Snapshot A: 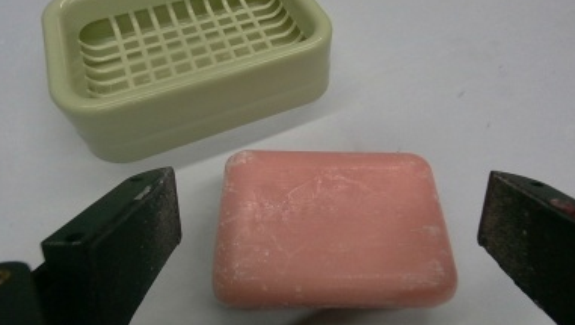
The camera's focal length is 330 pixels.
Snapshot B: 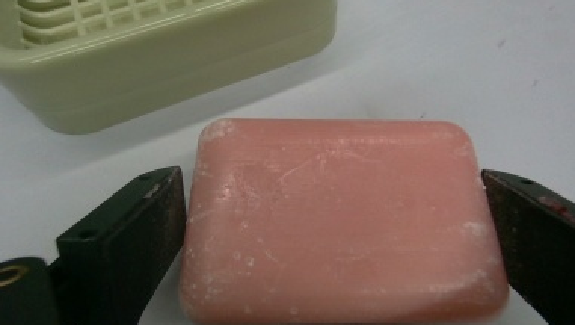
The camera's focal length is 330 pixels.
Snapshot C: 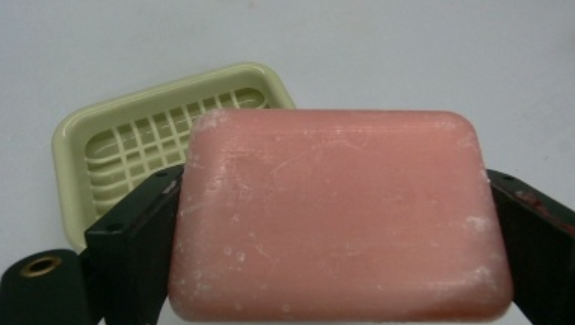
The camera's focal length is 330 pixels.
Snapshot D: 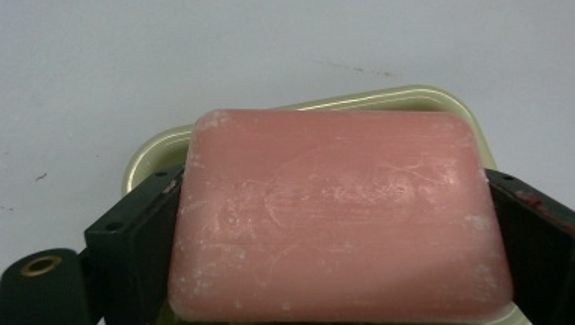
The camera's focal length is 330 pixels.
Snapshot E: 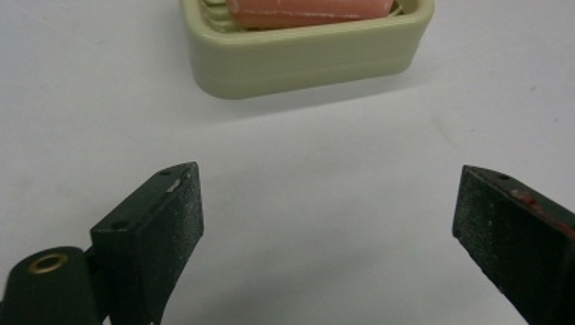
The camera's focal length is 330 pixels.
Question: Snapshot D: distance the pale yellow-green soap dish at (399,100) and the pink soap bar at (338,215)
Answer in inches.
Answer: 2.5 inches

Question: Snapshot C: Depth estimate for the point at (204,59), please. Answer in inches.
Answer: 9.3 inches

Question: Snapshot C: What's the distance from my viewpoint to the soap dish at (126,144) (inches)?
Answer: 7.2 inches

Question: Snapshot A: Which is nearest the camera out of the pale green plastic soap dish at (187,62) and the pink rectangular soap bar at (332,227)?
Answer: The pink rectangular soap bar

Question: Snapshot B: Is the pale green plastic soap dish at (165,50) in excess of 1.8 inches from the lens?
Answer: Yes

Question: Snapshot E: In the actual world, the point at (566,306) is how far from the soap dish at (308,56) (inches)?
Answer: 5.0 inches

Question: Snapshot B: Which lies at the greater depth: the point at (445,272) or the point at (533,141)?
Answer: The point at (533,141)

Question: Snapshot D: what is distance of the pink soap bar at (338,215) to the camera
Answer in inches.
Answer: 2.8 inches

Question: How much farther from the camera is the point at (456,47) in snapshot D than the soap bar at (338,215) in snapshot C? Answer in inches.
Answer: 3.6 inches

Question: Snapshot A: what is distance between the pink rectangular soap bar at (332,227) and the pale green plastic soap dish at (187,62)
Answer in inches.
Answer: 4.2 inches

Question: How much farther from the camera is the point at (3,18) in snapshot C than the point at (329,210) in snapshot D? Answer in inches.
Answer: 6.9 inches

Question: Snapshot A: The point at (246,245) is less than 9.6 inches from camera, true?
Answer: Yes

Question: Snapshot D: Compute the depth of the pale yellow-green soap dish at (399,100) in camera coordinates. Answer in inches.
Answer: 4.6 inches

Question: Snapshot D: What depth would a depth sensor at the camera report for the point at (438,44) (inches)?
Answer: 6.4 inches

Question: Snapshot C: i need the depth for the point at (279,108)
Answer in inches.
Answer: 7.2 inches

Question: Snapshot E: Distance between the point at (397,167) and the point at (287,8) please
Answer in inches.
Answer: 3.5 inches

